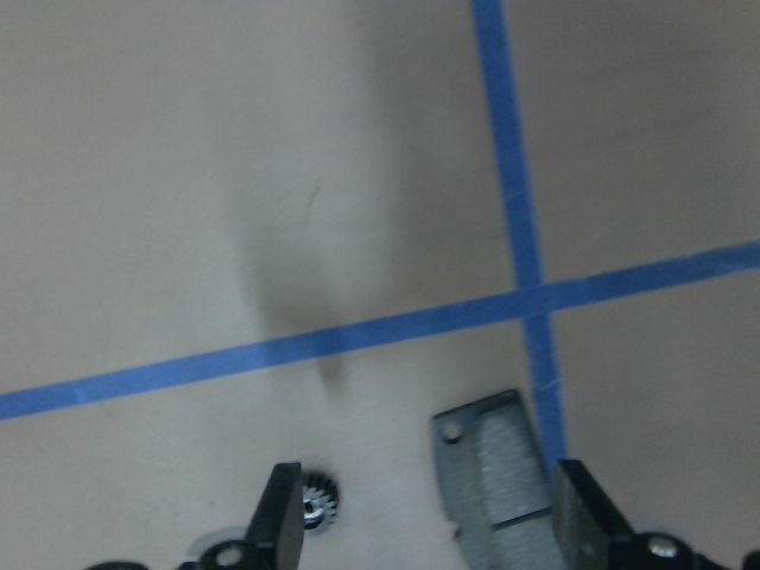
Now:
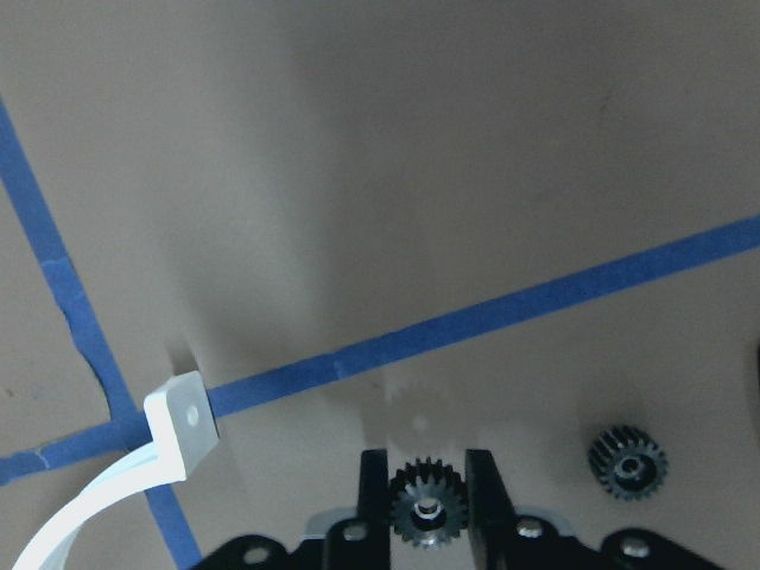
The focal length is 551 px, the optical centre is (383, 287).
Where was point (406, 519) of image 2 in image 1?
on the gripper
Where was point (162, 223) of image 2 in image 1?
out of view
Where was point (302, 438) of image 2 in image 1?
[46, 450]
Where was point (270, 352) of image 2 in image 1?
[21, 374]
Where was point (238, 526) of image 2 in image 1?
out of view
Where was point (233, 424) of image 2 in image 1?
out of view
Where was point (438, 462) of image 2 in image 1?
on the gripper
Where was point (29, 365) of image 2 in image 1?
out of view
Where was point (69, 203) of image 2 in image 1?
out of view
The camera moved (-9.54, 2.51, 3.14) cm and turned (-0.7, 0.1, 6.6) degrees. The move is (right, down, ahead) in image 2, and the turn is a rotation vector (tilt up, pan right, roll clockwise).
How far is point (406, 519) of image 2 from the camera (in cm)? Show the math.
In image 1: it moves with the camera, so can't triangulate
Depth by eye ≈ 11.9 cm
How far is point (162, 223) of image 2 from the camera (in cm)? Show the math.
In image 1: out of view, so can't triangulate
Depth by eye ≈ 16.7 cm
